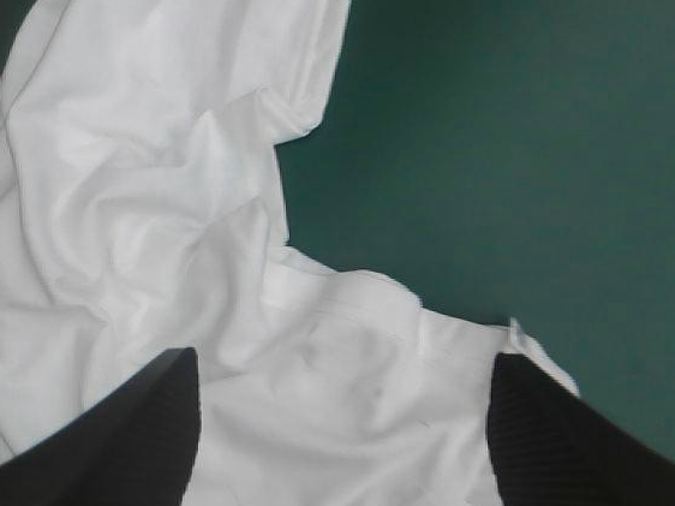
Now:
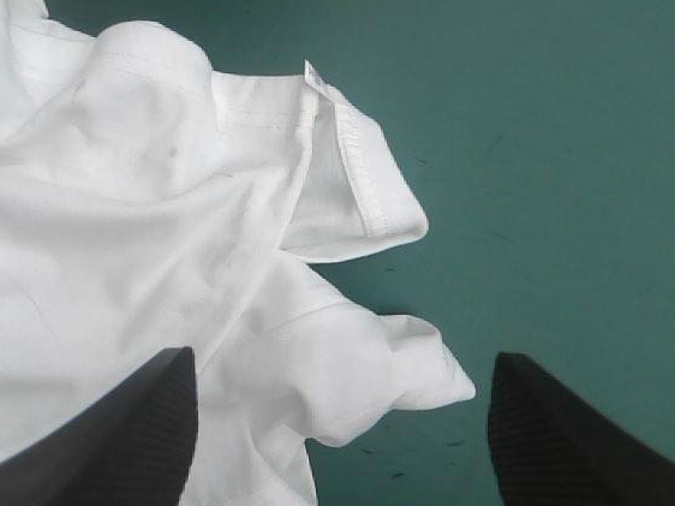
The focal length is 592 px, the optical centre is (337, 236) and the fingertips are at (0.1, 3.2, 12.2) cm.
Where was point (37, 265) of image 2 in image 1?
[246, 470]
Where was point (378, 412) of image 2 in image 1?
out of view
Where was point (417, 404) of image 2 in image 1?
out of view
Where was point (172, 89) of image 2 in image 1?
[387, 336]
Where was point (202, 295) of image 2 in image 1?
out of view
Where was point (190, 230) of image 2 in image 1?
[383, 467]
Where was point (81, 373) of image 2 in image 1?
out of view
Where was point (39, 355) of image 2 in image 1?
out of view
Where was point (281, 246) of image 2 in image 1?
[465, 499]
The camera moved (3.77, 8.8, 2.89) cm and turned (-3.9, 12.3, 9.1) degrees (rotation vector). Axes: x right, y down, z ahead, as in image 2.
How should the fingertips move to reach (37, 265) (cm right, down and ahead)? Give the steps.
Match in image 1: (246, 470)
Lens distortion: small
Corrected for the turn = (246, 470) rotated by (3.9, -12.3, -9.1) degrees = (151, 457)
Disparity in y = 457 - 265 = 192 px
Pixels from centre = 457 - 236 = 221 px
Depth = (focal length * move down - pixels from centre * move ahead) / disparity = (592 * 8.8 - 221 * 2.89) / 192 = (5209.6 - 638.69) / 192 = 4570.91 / 192 = 23.8 cm
Right of the camera ~ -11.9 cm
Down from the camera ~ 1.1 cm
From the fingertips = (right, down, depth) - fingertips = (-11.9, 1.1, 23.8) - (0.1, 3.2, 12.2) = (-12.0, -2.1, 11.6) cm
Between the fingers? no
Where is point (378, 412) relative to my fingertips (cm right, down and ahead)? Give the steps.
Match in image 1: out of view, so can't triangulate
Depth ~ 24.8 cm
Right of the camera = (x - centre x) * depth / focal length = (378 - 337) * 24.8 / 592 = 1.7 cm
Down from the camera = (y - centre y) * depth / focal length = (412 - 236) * 24.8 / 592 = 7.4 cm
From the fingertips = (right, down, depth) - fingertips = (1.7, 7.4, 24.8) - (0.1, 3.2, 12.2) = (1.6, 4.2, 12.6) cm
Between the fingers? no
